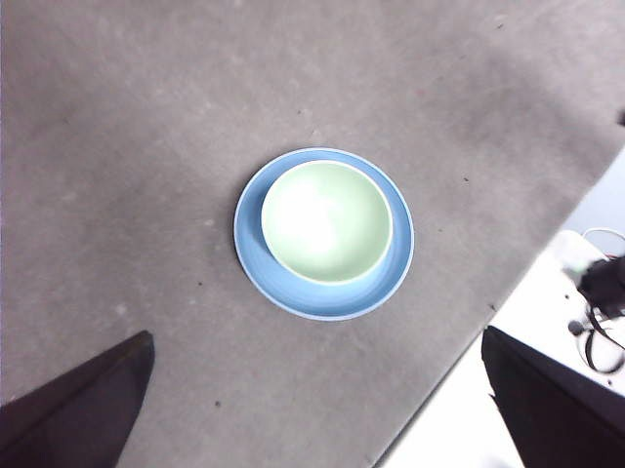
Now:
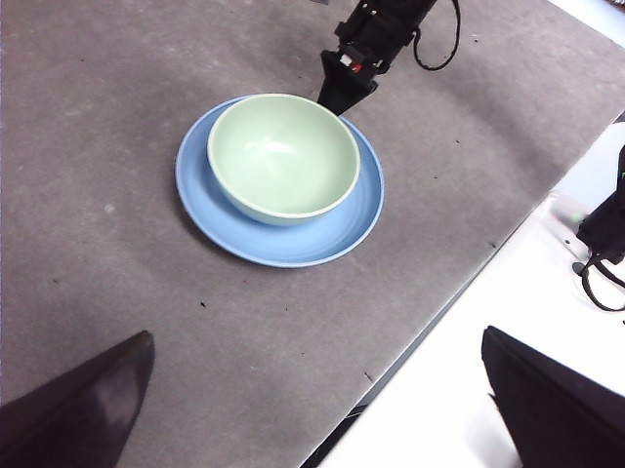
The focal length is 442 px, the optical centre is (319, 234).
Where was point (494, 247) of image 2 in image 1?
[493, 309]
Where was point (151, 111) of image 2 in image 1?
[150, 182]
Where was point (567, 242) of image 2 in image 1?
[567, 297]
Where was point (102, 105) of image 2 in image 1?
[99, 181]
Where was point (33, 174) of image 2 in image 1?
[47, 276]
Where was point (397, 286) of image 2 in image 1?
[397, 363]
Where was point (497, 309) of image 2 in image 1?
hidden
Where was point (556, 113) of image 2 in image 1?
[578, 126]
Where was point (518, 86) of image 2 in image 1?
[540, 91]
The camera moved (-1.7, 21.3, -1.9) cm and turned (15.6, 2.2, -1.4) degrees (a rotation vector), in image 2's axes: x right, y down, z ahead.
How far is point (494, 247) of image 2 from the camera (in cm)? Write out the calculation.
Same point in image 1: (493, 309)
Lens distortion: small
Without the rotation = (493, 309) rotated by (-15.6, -2.2, 1.4) degrees = (485, 445)
Shift in y = 445 - 247 = 198 px
Pixels from centre = 445 - 234 = 211 px
Depth = (focal length · move down - pixels from centre · move ahead) / shift = (442 · 21.3 - 211 · (-1.9)) / 198 = (9414.6 - (-400.9)) / 198 = 9815.5 / 198 = 49.6 cm
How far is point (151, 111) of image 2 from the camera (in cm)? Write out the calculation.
Same point in image 1: (150, 182)
Lens distortion: small
Without the rotation = (150, 182) rotated by (-15.6, -2.2, 1.4) degrees = (129, 299)
Shift in y = 299 - 111 = 188 px
Pixels from centre = 299 - 234 = 65 px
Depth = (focal length · move down - pixels from centre · move ahead) / shift = (442 · 21.3 - 65 · (-1.9)) / 188 = (9414.6 - (-123.5)) / 188 = 9538.1 / 188 = 50.7 cm
